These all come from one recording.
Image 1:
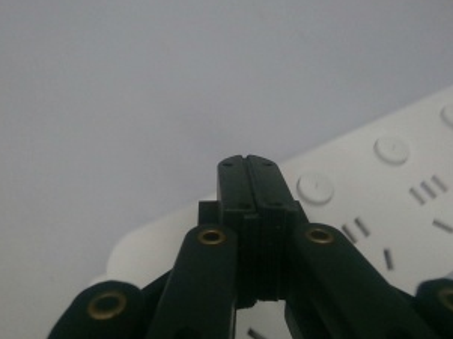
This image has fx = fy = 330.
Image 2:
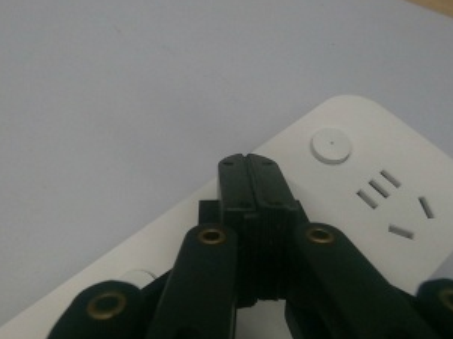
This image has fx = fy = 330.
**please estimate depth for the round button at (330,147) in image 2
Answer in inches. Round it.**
Approximately 5 inches.

